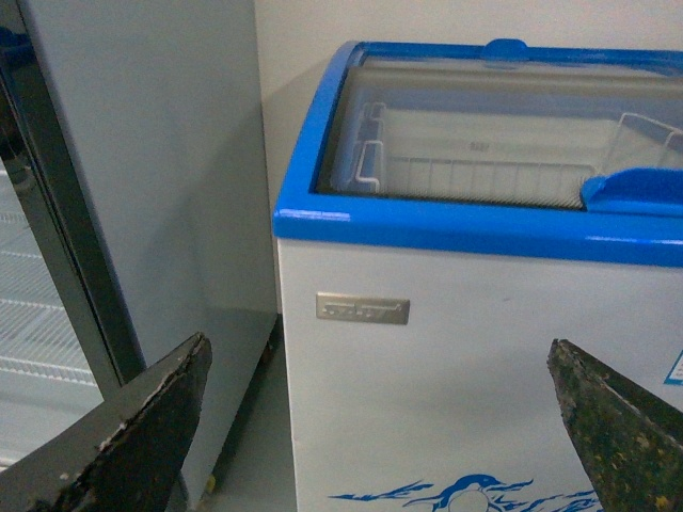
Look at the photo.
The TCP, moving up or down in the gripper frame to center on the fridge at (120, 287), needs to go 18 centimetres down.
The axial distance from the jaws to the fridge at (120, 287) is 30 centimetres.
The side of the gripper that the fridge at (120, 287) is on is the left.
